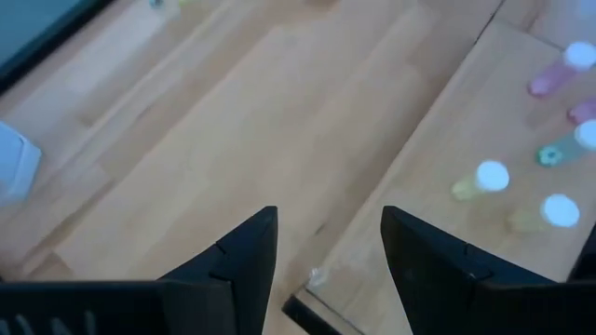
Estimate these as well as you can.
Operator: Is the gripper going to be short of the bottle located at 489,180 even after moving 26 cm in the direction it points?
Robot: No
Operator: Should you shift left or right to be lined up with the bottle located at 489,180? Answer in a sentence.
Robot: In this image, the bottle located at 489,180 sits on the gripper's right.
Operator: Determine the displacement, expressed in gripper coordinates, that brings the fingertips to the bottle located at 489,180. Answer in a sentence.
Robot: Measured from the fingertips in the end effector's frame, the bottle located at 489,180 lies 15.2 cm to the right, 4.0 cm down and 14.3 cm forward.
